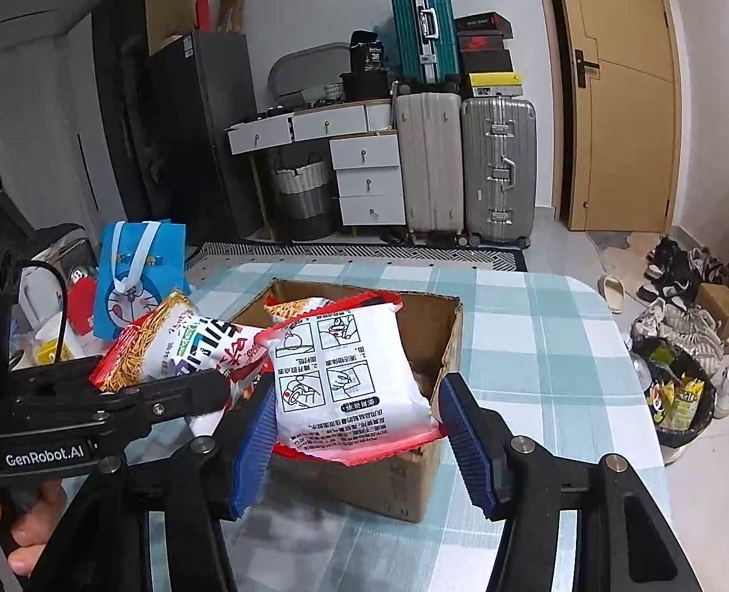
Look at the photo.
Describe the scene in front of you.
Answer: You are in a room facing a table covered with a checked cloth, with an open cardboard box and snack-style packets on it. Behind the table are suitcases, a white desk with drawers and a dark cabinet-like unit against the wall. Shoes and a black bin with rubbish are on the floor to the right, near a wooden door.
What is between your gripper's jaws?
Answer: A white and red plastic packet with printed instructions.
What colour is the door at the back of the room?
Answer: The door is a light tan colour.
From where the camera stands, is the blue cartoon bag near 136,275 or the box near 417,477 closer?
Answer: box
